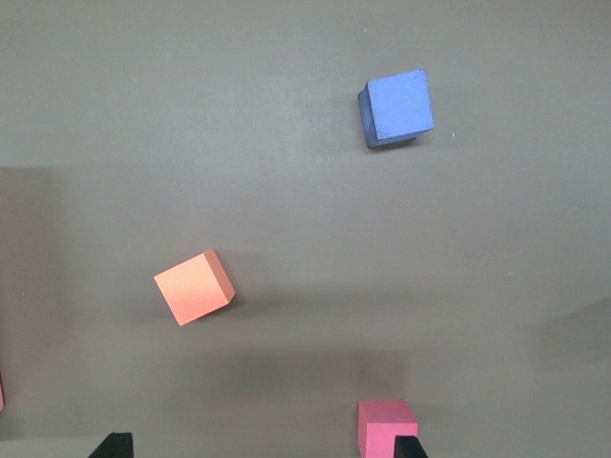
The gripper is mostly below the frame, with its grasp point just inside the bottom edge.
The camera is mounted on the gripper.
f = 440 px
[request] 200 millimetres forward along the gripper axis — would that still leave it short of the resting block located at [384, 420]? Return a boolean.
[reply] true
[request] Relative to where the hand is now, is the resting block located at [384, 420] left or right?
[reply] right
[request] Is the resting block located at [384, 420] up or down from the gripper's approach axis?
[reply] down
